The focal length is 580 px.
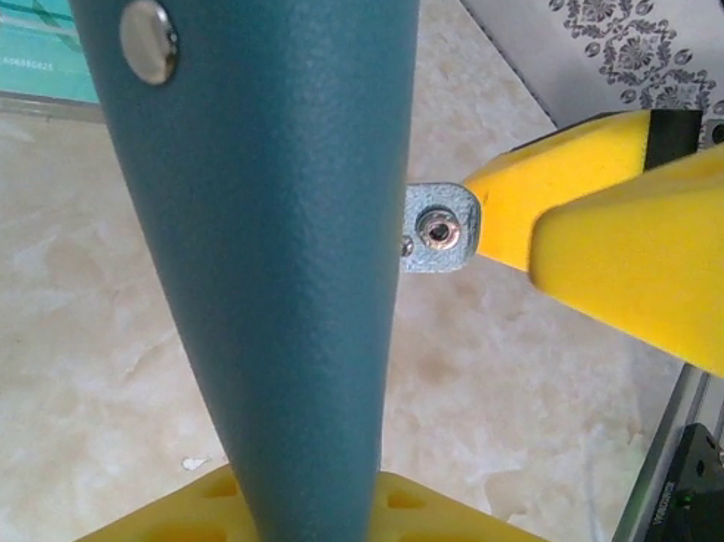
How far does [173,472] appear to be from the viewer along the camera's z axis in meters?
0.223

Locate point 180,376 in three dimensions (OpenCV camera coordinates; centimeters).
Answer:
(-7.8, 4.5, 24.3)

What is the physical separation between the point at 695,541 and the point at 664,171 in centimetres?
36.0

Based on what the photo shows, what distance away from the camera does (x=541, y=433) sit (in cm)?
36.4

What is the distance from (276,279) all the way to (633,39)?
2.100ft

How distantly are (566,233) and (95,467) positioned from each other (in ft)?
0.614

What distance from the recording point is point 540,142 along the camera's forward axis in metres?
0.181

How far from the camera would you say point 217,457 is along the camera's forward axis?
23.7 centimetres

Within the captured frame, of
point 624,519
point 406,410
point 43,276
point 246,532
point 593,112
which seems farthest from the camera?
point 593,112

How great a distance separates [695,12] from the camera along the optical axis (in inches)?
21.64

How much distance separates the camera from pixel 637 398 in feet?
1.469

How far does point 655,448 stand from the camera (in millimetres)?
438

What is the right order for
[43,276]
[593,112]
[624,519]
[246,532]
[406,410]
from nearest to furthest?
1. [246,532]
2. [43,276]
3. [406,410]
4. [624,519]
5. [593,112]

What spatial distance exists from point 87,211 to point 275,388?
23.4 centimetres

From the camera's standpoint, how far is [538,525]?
1.075ft

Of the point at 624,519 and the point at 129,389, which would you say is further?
the point at 624,519

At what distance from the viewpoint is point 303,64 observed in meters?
0.044

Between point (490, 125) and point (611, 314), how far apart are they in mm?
428

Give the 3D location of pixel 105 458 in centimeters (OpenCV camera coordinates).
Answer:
(-9.7, 7.1, 21.0)

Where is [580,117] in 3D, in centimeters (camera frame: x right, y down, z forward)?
(23.1, -16.4, 64.2)

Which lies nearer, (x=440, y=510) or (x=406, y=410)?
(x=440, y=510)

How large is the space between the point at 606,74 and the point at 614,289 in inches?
22.90

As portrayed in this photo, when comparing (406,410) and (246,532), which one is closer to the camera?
(246,532)
